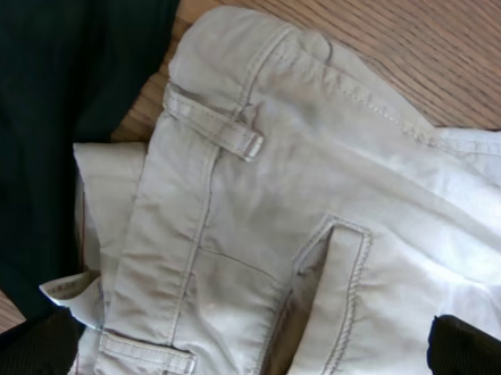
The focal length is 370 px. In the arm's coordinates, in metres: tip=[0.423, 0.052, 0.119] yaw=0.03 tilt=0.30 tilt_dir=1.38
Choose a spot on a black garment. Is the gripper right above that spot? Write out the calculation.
Black garment: at (23, 66)
Where the gripper would land: (241, 228)
Gap right in the image ≈ -0.098 m
Gap up in the image ≈ 0.080 m
Image right, in the arm's axes = (cos(yaw), sin(yaw)) = (cos(0.03), sin(0.03)) = (1.000, 0.030)
Image up, in the arm's axes = (-sin(yaw), cos(yaw)) = (-0.030, 1.000)
Move = gap right × image right + gap up × image up = -0.098 × (1.000, 0.030) + 0.080 × (-0.030, 1.000) = (-0.100, 0.077) m
Goal = tip + move = (0.423, 0.052) + (-0.100, 0.077) = (0.323, 0.129) m
Distance to move = √((-0.100)² + 0.077²) = 0.126 m
Lined up (within 0.02 m)? 0.126 ≥ 0.02, so no
